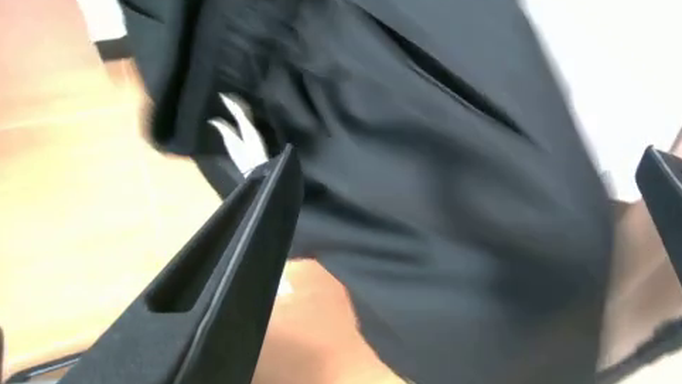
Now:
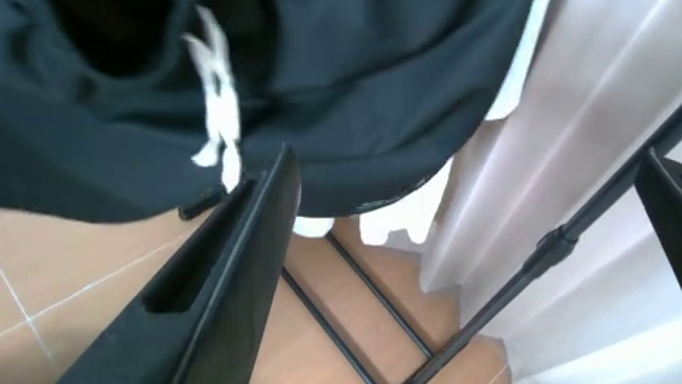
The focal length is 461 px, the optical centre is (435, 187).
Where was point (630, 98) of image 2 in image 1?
out of view
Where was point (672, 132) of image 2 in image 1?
out of view
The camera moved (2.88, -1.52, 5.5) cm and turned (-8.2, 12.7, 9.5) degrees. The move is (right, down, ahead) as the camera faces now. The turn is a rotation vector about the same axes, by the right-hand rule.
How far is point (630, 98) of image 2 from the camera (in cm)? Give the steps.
In image 1: out of view, so can't triangulate
Depth by eye ~ 61.4 cm
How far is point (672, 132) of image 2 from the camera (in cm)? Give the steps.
In image 1: out of view, so can't triangulate
Depth by eye ~ 34.3 cm
